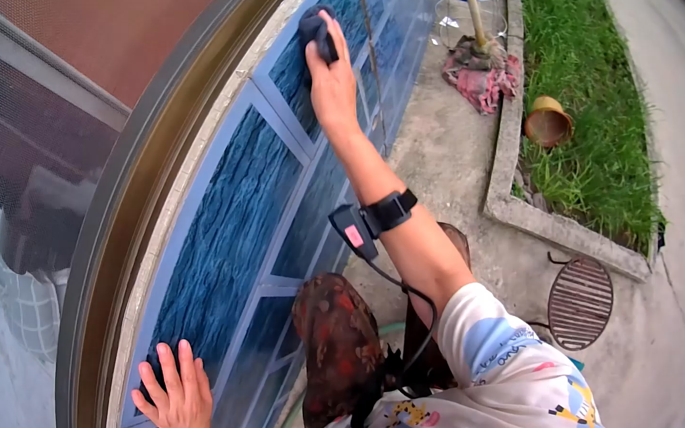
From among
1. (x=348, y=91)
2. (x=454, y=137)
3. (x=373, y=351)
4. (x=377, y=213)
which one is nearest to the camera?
(x=348, y=91)

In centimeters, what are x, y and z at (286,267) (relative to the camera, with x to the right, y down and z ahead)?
(-9.1, 8.7, 47.1)

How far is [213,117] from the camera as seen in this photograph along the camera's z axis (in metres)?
0.239

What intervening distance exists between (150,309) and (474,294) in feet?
1.027

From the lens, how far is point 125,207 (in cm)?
20.1

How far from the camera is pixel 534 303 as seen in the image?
766 mm

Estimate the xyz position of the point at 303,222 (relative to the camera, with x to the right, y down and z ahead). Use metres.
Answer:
(-0.064, 0.013, 0.477)

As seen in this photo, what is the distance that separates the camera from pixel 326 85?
289 mm

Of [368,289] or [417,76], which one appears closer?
[368,289]

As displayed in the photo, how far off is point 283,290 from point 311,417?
0.244 meters

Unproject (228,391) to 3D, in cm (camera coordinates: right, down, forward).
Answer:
(-18.7, 29.9, 40.4)

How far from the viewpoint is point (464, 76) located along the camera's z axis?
0.917 meters

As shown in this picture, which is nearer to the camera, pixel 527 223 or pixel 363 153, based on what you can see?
pixel 363 153

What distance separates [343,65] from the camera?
0.296 metres

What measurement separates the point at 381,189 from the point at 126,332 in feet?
0.989

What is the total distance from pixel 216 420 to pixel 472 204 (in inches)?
35.02

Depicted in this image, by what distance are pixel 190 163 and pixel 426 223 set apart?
0.828 ft

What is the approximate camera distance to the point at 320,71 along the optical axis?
28.9cm

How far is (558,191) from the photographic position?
2.438ft

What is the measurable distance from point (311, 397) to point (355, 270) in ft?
1.626

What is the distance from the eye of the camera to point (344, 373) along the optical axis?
0.450 metres

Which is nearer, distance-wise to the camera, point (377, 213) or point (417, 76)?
point (377, 213)

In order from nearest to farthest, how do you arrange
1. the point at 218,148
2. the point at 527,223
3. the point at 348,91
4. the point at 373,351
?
the point at 218,148, the point at 348,91, the point at 373,351, the point at 527,223
